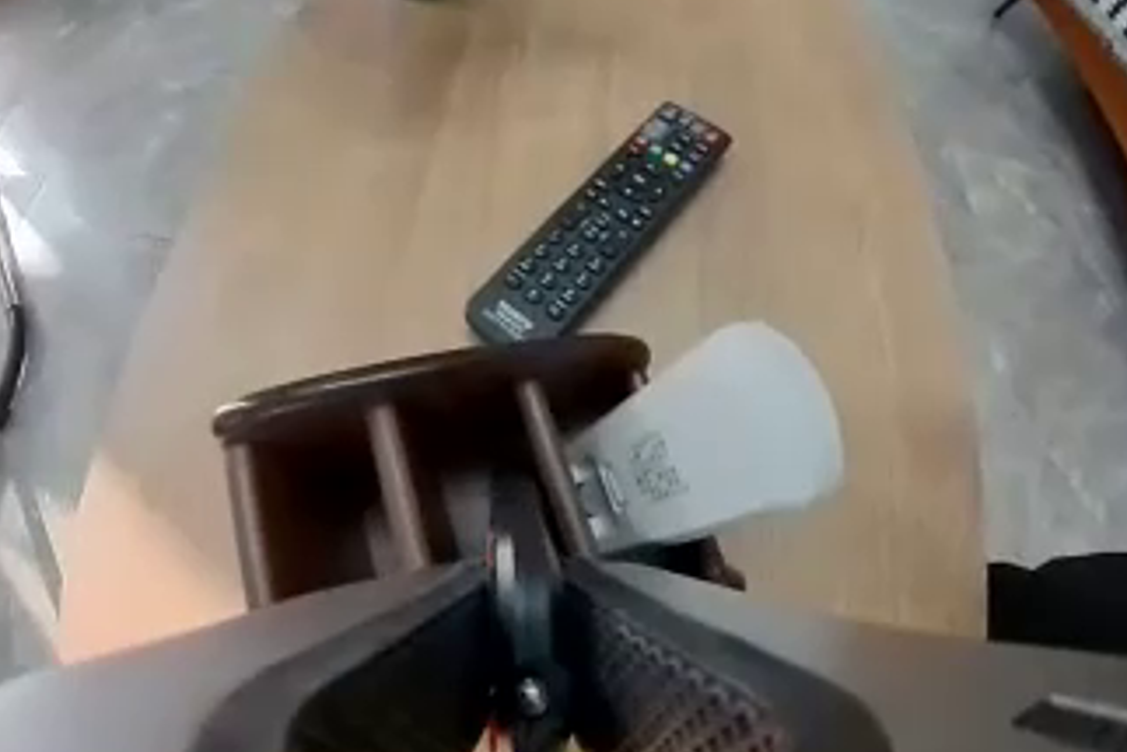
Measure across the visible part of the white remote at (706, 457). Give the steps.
Real size: about 5.0 cm
Edge pixels: (675, 360), (729, 526)
Apparent size = sqrt((729 - 675)^2 + (526 - 360)^2) = 175 px
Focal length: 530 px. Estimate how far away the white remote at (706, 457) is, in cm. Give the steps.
Depth = focal length * real size / apparent size = 530 * 5.0 / 175 = 15.1 cm
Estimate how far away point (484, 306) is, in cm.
26.4
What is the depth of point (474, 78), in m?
0.365
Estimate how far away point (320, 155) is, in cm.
34.3
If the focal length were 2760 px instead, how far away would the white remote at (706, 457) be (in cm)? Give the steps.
Depth = focal length * real size / apparent size = 2760 * 5.0 / 175 = 78.9 cm
